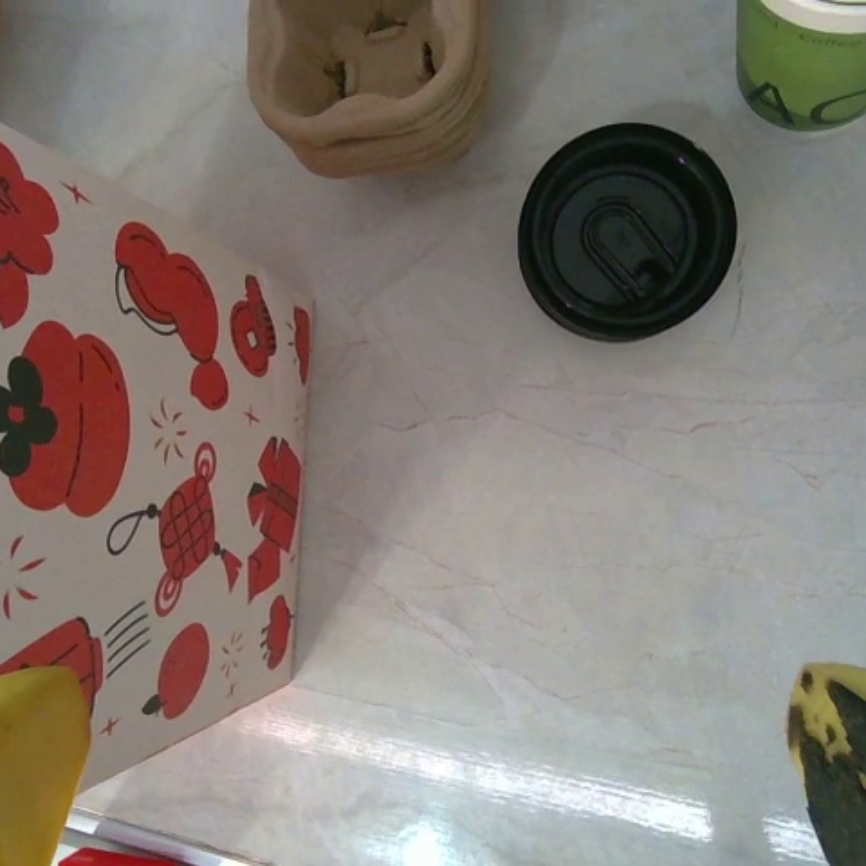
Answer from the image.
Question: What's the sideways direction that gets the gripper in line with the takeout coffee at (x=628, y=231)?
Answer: right

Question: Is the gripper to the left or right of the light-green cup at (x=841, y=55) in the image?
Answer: left

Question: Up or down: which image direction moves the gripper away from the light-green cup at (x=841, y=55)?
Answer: down

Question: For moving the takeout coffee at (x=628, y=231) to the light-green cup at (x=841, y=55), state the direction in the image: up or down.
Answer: up

